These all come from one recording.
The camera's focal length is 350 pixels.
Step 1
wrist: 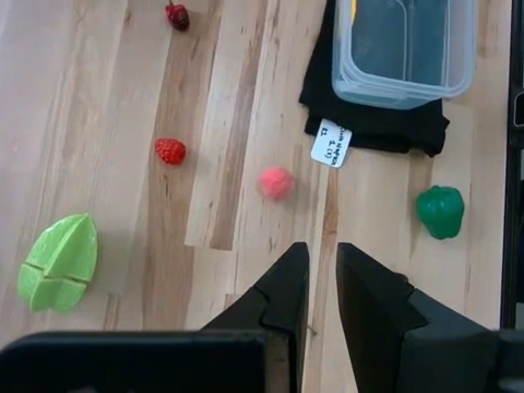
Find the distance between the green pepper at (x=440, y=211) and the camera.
Depth: 341 millimetres.
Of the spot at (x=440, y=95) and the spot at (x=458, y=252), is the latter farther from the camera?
Yes.
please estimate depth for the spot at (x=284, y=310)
Around 64 millimetres.
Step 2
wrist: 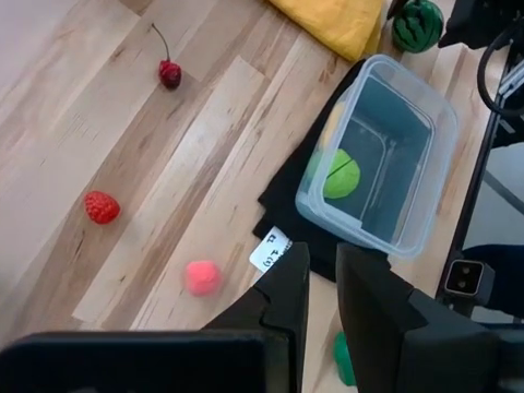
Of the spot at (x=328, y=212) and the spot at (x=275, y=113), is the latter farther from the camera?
Yes.
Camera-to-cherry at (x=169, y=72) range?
326 millimetres or so.
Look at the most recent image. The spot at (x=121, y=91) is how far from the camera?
Close to 323 millimetres.
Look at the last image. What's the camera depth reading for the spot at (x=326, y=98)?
The spot at (x=326, y=98) sits about 410 millimetres away.
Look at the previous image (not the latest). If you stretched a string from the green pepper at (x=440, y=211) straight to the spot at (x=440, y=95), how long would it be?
They're about 115 millimetres apart.
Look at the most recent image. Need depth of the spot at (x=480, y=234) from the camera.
I'd say 1634 millimetres.
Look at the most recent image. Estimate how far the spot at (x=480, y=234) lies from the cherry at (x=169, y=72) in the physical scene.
I'd say 1773 millimetres.
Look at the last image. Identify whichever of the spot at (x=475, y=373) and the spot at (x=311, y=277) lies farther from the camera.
That's the spot at (x=311, y=277).
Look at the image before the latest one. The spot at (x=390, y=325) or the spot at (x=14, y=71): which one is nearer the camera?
The nearer one is the spot at (x=390, y=325).
